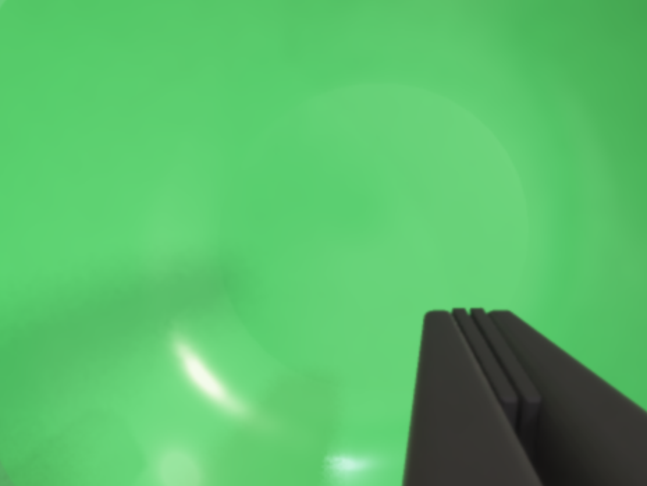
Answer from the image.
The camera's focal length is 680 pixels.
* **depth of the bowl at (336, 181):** 16.3cm
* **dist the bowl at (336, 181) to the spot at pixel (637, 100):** 7.0cm
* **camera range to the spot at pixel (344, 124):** 16.1cm
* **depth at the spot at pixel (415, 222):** 16.8cm
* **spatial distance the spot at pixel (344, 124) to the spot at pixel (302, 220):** 2.5cm
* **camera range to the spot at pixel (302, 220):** 16.5cm
